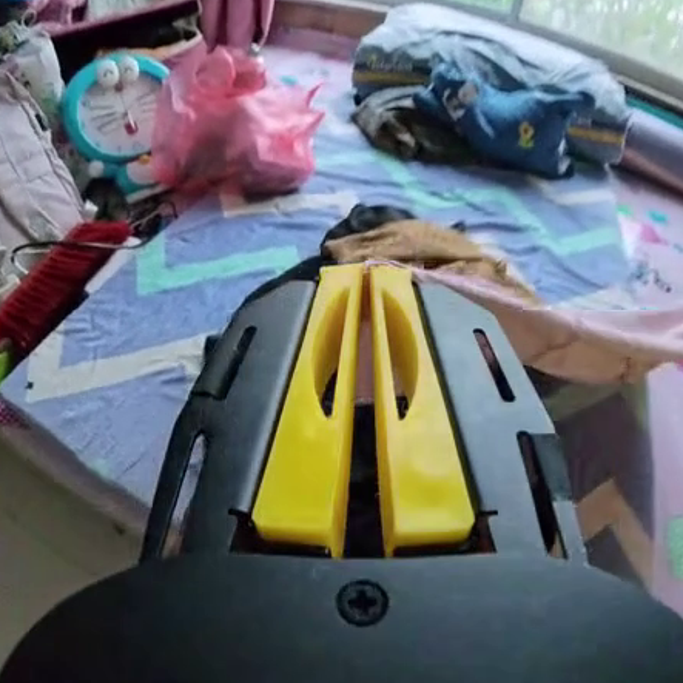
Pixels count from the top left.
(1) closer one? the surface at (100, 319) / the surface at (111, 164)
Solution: surface at (100, 319)
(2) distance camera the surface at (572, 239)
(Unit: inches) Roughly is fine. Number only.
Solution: 42
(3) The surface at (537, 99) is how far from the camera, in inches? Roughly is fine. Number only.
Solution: 44
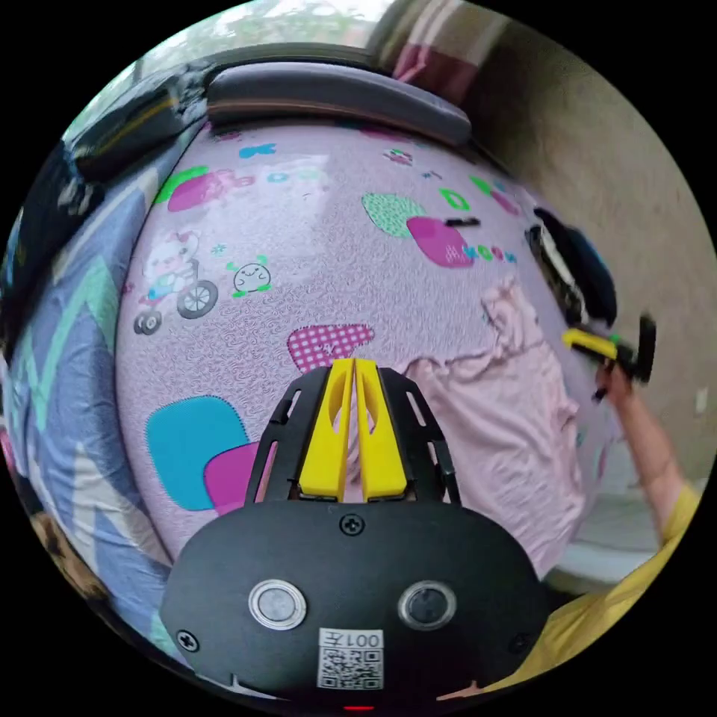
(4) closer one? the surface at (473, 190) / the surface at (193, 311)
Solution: surface at (193, 311)
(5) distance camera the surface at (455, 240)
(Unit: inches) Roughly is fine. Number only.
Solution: 15
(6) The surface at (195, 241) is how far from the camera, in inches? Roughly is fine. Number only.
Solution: 9
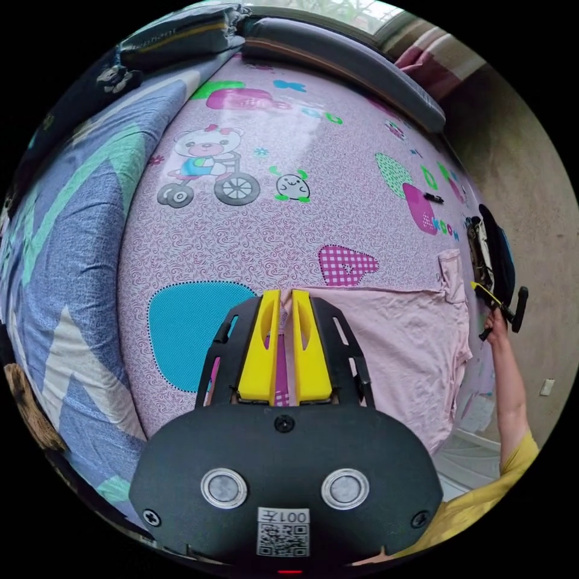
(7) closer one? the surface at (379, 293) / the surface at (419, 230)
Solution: surface at (379, 293)
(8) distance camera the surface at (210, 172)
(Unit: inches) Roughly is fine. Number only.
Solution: 7
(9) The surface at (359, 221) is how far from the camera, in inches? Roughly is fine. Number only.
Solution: 10
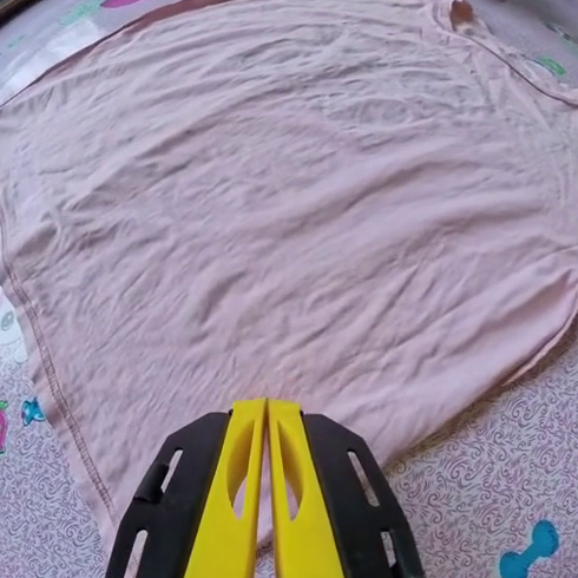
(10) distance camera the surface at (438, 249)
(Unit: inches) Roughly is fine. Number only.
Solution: 9
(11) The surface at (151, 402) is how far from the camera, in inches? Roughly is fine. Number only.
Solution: 7
